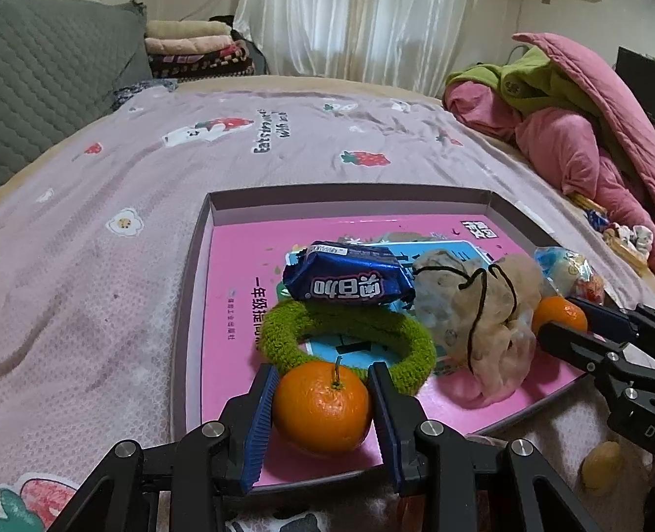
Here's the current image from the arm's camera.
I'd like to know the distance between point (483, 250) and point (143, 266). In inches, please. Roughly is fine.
That's roughly 11 inches.

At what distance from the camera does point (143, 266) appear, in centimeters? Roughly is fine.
Around 20 centimeters.

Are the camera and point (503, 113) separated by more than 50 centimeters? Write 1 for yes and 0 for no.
1

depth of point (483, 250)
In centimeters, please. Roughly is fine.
Roughly 25 centimeters.

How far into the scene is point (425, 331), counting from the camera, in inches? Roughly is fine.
6 inches.

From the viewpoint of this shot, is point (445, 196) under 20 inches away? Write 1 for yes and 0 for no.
1

